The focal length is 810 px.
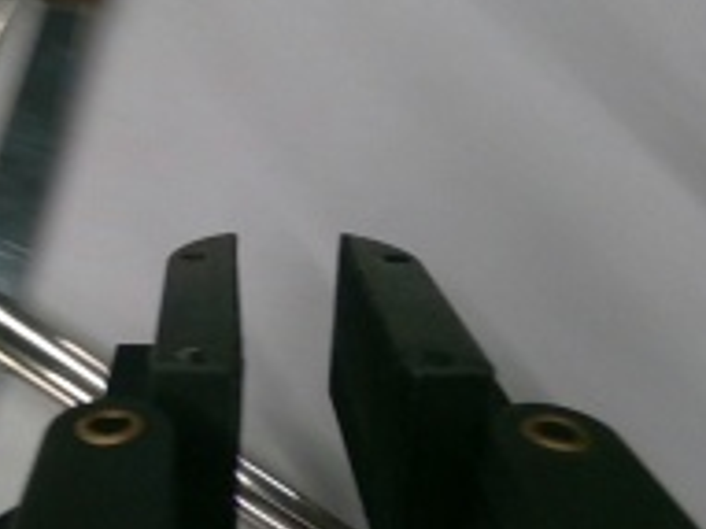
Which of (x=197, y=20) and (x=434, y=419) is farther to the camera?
(x=197, y=20)

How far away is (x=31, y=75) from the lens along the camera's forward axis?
0.148 m

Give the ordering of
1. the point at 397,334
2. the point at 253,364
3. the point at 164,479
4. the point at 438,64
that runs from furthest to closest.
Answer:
1. the point at 438,64
2. the point at 253,364
3. the point at 397,334
4. the point at 164,479

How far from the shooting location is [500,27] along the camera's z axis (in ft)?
0.531

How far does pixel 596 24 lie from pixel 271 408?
0.317ft

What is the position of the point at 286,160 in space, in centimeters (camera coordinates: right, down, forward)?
(-1.3, -1.9, 14.9)

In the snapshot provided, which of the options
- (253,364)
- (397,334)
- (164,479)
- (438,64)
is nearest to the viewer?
(164,479)

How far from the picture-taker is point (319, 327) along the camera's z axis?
0.138 m

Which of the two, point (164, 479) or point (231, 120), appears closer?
point (164, 479)

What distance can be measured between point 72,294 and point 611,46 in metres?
0.111

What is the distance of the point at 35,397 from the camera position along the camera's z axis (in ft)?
0.428

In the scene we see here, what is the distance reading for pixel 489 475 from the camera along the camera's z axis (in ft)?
0.233

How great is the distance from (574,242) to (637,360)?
22 millimetres

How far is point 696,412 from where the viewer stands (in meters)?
0.136

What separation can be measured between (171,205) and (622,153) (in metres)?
0.081

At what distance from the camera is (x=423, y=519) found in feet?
0.256

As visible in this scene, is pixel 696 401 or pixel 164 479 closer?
pixel 164 479

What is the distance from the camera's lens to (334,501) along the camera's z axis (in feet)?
0.418

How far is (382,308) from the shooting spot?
0.086 metres

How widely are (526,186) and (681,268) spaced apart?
0.092ft

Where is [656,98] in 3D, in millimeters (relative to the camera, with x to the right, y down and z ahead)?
(54, -30, 157)

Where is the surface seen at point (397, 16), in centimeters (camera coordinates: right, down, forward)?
(0.8, -4.9, 16.2)

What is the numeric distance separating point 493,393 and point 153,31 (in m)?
0.114
